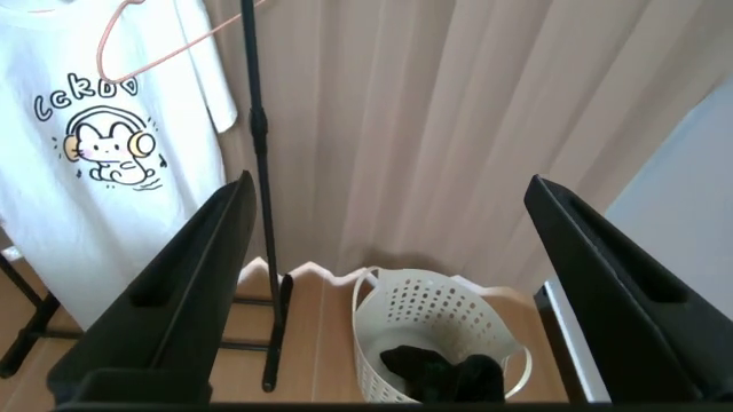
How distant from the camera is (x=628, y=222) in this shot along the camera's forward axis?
1.05 meters

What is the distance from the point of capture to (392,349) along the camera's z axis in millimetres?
1258

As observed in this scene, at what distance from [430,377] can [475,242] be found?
1.704ft

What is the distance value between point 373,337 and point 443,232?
1.359 feet

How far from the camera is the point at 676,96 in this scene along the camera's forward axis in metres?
0.86

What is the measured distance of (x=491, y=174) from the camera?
3.446 feet

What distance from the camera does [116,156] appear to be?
73.6cm

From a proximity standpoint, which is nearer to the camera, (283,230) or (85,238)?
(85,238)

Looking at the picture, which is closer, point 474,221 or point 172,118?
point 172,118

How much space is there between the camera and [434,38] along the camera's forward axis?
0.77m

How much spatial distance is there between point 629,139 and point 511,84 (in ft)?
1.25

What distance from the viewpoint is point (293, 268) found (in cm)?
141.5

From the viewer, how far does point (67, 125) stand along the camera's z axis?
25.83 inches

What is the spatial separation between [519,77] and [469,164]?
0.26 m

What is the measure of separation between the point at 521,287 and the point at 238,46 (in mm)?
1295

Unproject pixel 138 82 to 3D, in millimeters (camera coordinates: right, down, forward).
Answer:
(-412, -230, 672)

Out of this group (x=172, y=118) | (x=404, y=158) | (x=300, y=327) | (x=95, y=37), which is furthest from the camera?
(x=300, y=327)

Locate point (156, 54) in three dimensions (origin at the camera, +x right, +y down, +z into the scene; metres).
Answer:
(-0.379, -0.283, 0.674)

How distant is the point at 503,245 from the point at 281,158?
0.81 m

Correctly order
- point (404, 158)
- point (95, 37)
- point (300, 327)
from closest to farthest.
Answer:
point (95, 37), point (404, 158), point (300, 327)

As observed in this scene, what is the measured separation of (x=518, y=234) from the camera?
48.98 inches

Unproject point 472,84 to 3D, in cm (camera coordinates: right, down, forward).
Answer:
(24.5, -28.3, 84.2)
